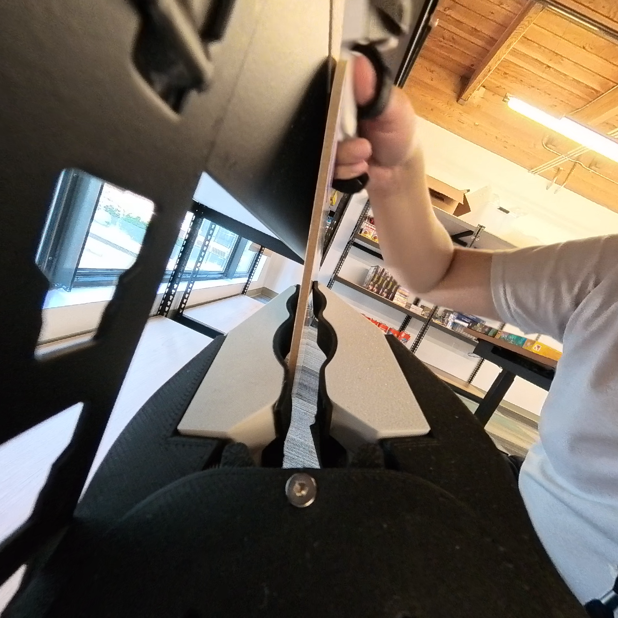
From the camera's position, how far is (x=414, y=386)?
76 mm

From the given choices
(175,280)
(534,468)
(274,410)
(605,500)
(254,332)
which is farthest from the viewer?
(175,280)

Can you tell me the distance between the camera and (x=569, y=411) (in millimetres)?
293

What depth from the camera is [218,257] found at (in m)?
2.074

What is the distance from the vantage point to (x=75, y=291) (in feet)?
2.828

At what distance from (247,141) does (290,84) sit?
0.090ft

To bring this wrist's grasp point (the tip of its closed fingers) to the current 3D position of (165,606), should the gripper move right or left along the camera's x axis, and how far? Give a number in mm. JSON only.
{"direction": "left", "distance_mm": 20}

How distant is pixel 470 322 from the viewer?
3144 millimetres

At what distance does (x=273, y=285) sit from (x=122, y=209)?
8.782ft

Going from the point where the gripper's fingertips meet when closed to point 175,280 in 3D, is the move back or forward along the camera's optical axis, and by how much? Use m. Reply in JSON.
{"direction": "forward", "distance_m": 1.066}

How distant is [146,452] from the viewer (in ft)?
0.198

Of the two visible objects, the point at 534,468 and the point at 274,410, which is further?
the point at 534,468

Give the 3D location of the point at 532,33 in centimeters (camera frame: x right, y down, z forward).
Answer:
(210.1, -258.9, 244.1)

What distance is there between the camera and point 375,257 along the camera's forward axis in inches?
137.59

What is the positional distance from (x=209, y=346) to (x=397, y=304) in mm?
3049

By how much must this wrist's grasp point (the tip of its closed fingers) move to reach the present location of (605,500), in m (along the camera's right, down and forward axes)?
(0.284, 0.197, 0.095)

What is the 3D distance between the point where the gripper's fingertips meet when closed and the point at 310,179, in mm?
58

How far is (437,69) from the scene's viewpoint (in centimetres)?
313.6

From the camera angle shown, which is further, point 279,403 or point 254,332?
point 254,332

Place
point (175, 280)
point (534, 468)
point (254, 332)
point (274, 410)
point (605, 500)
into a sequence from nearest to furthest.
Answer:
point (274, 410) < point (254, 332) < point (605, 500) < point (534, 468) < point (175, 280)

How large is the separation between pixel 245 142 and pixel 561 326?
433 mm

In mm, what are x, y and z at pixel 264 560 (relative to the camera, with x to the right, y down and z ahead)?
(-7, 41, 42)

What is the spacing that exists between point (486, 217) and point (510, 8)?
1795 millimetres

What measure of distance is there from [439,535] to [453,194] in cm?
343.4

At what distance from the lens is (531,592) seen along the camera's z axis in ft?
0.127

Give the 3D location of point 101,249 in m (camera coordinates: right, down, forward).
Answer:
(-0.757, -0.215, 0.945)

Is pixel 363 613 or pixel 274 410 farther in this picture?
pixel 274 410
